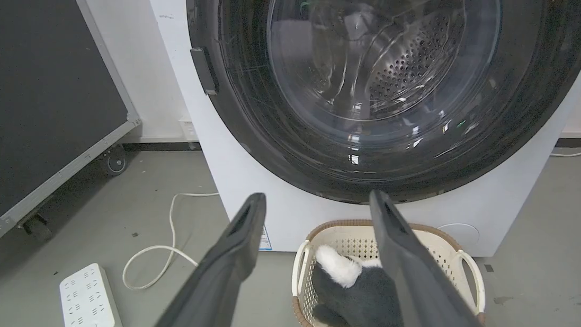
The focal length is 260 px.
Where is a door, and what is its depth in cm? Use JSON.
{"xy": [242, 122], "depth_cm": 39.2}
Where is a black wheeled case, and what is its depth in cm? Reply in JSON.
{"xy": [41, 95], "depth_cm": 69.1}
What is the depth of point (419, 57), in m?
0.376
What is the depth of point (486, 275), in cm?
58.7
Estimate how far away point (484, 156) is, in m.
0.374
